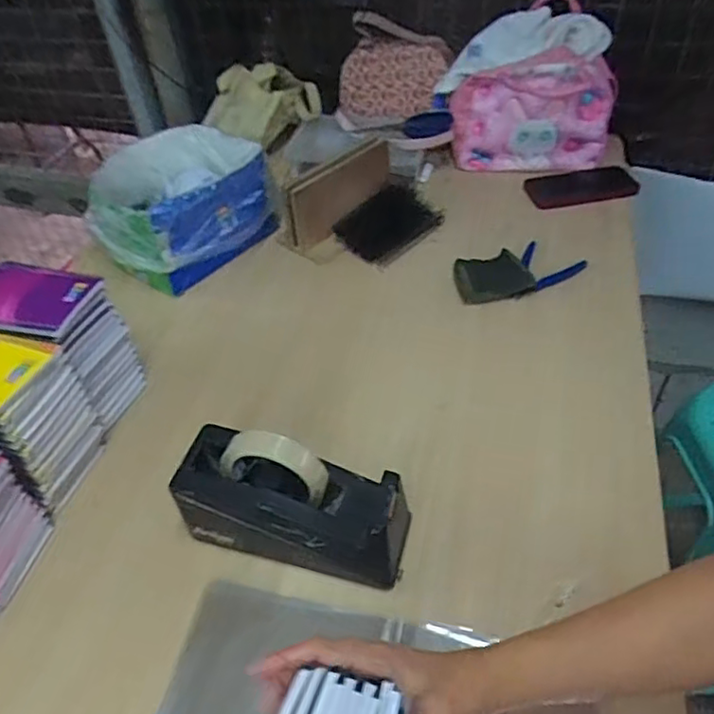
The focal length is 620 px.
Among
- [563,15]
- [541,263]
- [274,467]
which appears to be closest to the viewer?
[274,467]

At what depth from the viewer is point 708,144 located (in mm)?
1261

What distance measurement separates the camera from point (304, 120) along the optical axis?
1.142 meters

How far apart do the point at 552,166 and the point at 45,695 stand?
1087 millimetres

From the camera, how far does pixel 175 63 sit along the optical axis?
1.268 m

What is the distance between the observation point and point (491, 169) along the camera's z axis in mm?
1154

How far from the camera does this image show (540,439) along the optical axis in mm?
736

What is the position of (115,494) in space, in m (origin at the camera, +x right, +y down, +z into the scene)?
(-0.248, 0.141, 0.635)

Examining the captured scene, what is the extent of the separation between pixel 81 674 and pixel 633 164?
50.26 inches

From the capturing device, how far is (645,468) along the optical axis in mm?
727

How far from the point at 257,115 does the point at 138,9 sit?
322 millimetres

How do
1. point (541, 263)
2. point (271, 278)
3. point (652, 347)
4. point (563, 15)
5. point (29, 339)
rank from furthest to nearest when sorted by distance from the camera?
point (652, 347) → point (541, 263) → point (563, 15) → point (271, 278) → point (29, 339)

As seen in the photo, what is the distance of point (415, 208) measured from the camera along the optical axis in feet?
3.323

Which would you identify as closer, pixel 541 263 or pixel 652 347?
pixel 541 263

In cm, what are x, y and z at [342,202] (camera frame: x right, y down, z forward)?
(-2.4, -25.2, 99.6)

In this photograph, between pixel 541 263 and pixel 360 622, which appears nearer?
pixel 360 622

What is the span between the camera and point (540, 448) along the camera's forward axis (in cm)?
73.2

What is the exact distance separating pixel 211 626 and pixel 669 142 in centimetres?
124.5

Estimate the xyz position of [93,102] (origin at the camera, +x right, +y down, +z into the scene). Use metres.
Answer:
(-0.617, -0.595, 1.420)

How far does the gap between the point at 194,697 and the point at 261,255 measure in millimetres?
633

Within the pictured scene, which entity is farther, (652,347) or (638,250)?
(652,347)

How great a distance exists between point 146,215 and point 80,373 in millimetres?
269

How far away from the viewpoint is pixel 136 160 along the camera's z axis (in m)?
0.948
